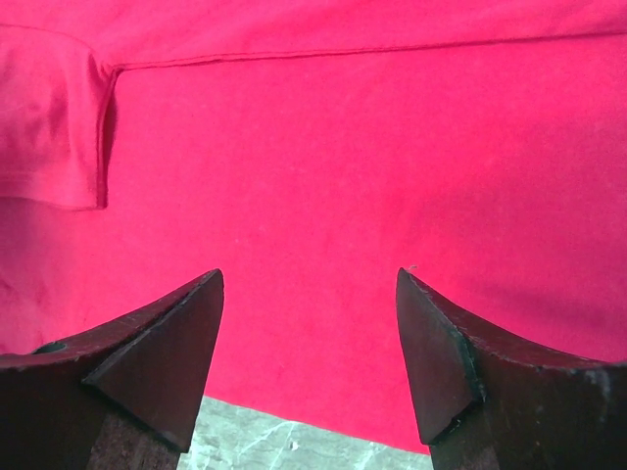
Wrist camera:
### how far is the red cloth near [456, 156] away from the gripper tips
13.0 cm

